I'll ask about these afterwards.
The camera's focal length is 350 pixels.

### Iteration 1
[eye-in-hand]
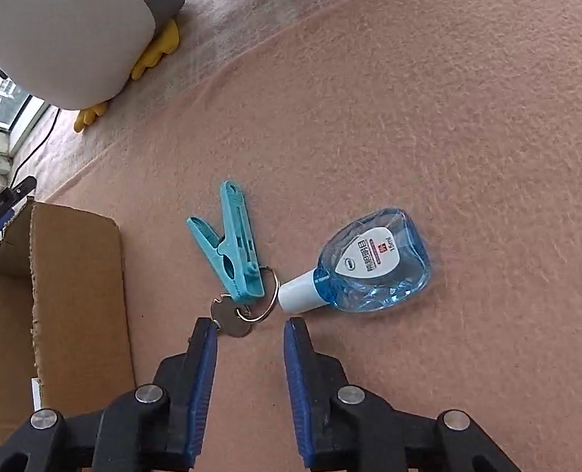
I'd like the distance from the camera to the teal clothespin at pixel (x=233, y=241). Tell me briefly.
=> Approximately 5.6 in.
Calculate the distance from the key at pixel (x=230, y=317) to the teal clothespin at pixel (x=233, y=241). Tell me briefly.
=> I get 1.3 in.
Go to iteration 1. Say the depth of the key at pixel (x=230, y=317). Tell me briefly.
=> Around 5.8 in.

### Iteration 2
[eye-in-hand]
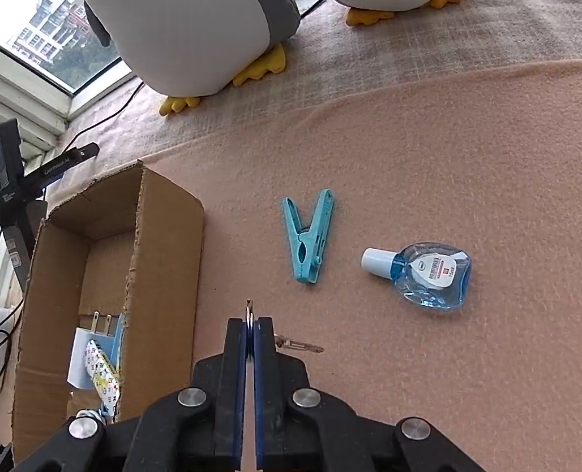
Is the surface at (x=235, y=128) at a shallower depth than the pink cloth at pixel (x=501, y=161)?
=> no
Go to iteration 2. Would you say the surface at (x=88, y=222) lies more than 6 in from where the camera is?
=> yes
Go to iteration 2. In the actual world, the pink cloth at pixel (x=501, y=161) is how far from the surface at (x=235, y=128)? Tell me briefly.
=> Approximately 7.9 in.
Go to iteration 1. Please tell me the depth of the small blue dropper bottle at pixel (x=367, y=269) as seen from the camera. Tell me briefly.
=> Its depth is about 4.2 in.
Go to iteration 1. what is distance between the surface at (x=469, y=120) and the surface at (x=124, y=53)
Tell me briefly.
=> Estimated: 9.4 in.
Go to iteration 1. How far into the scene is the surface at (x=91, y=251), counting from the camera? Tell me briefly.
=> It's about 7.1 in away.
